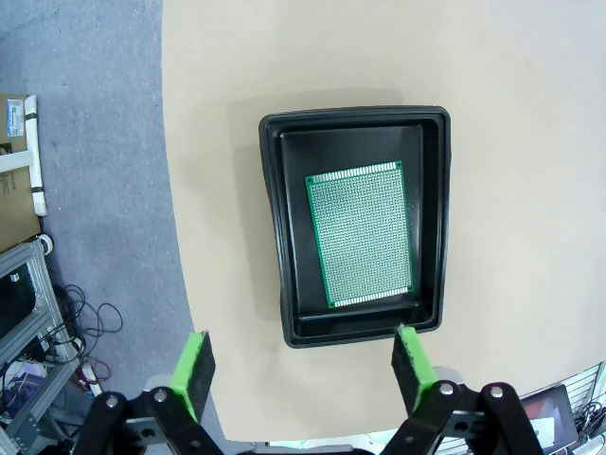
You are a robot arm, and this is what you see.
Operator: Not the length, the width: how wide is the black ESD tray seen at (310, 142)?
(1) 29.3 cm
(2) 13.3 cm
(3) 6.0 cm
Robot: (2)
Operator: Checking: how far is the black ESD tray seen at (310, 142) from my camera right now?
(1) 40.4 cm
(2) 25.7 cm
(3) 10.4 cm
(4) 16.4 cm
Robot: (2)
